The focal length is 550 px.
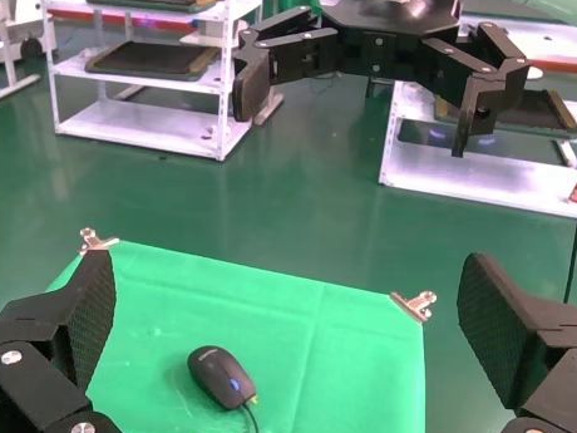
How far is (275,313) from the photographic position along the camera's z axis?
85.1 cm

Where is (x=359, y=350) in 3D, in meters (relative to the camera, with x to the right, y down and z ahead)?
(0.102, 0.196, 0.797)

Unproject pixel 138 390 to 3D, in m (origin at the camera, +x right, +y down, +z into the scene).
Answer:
(-0.197, 0.229, 0.697)

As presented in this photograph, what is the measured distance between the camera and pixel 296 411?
69.3cm

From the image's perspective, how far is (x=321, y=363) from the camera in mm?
768

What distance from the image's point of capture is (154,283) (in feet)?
2.90

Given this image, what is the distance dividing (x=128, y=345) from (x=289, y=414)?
25.0 cm

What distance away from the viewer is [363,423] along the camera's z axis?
688 millimetres

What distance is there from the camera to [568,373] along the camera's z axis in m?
0.10

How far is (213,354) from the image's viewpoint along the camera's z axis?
2.305 ft

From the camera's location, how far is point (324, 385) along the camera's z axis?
73.3cm

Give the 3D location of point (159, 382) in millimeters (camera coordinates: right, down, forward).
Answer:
(-172, 221, 711)

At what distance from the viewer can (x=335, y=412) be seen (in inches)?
27.53
